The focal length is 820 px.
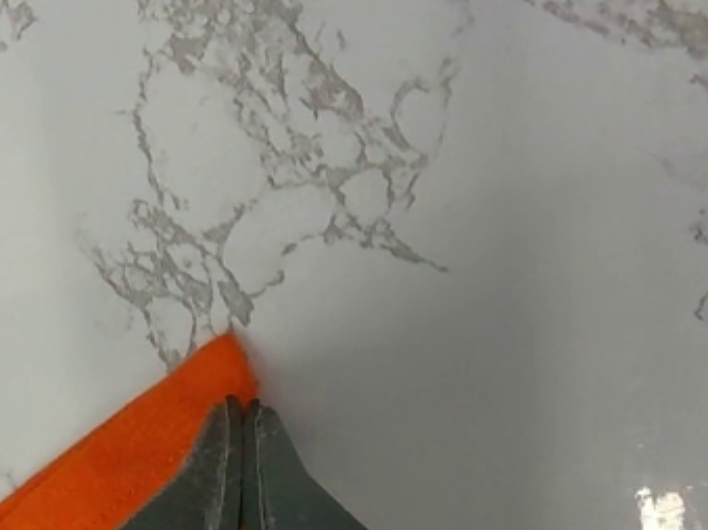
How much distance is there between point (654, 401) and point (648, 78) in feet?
0.172

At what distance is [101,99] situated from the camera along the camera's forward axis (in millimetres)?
160

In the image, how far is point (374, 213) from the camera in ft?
0.487

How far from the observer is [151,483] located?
0.154 m

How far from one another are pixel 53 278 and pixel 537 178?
0.095 meters

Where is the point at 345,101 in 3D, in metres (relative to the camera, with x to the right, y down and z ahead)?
(-0.002, -0.029, 0.150)

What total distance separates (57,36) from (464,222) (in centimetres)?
9.0

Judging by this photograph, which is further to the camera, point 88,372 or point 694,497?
point 88,372

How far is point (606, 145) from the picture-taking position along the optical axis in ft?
0.463

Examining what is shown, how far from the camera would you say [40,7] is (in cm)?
16.3

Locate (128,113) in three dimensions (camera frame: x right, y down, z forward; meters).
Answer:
(-0.045, -0.030, 0.159)

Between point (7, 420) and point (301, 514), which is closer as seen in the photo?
point (301, 514)

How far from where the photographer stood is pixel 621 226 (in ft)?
0.460

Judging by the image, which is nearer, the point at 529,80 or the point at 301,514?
the point at 301,514

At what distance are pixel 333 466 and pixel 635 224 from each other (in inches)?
2.61

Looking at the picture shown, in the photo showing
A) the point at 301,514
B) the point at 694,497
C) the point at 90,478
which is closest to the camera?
the point at 301,514

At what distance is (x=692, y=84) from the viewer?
0.139m

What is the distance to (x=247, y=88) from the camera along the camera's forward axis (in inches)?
6.05

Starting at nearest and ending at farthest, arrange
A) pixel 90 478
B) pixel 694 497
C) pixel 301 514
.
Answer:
pixel 301 514 → pixel 694 497 → pixel 90 478

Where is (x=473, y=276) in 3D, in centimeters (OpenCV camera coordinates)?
(2.0, 0.2, 14.5)

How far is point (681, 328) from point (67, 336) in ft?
0.370

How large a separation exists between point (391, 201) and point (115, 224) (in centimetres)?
5.5

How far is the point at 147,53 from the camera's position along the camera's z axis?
158 mm
